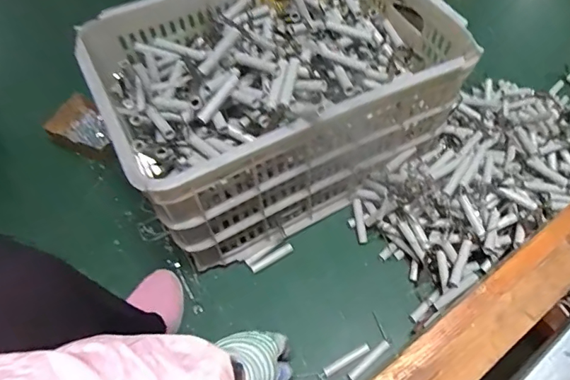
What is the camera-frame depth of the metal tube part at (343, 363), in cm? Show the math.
Edges: (323, 375), (369, 346)
Physical span across the view ≈ 8.2 cm
Span in the image = √((369 − 323)² + (375 − 346)²) = 54 px
Focal length ≈ 450 px
Distance from the camera = focal length × physical span ÷ span in the image = 450 × 8.2 ÷ 54 = 68.3 cm
